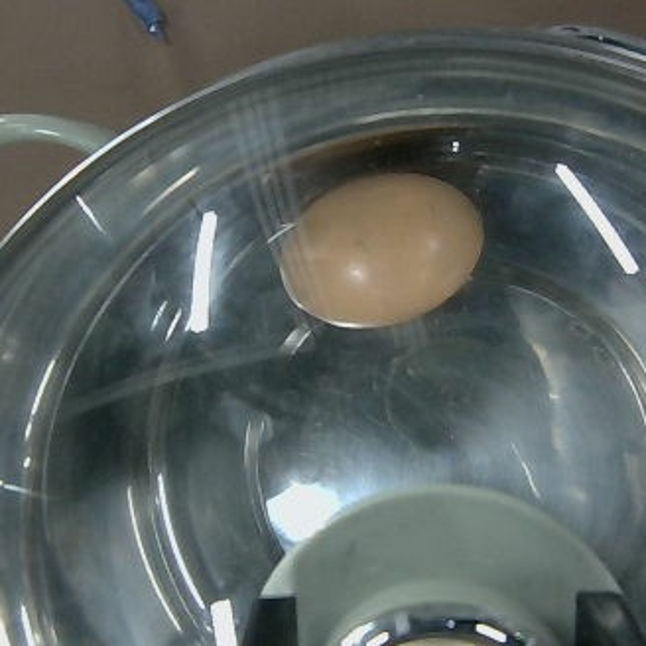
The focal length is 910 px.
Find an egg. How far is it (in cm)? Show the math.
Position in the image: (387, 245)
Opposite edges: (282, 270), (483, 230)
Span in the image = √((483 − 282)² + (270 − 230)²) = 205 px
True span ≈ 5.8 cm
Distance from the camera = focal length × true span ÷ span in the image = 910 × 5.8 ÷ 205 = 25.7 cm
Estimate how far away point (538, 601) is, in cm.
15.5
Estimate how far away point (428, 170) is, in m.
0.24
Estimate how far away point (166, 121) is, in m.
0.20
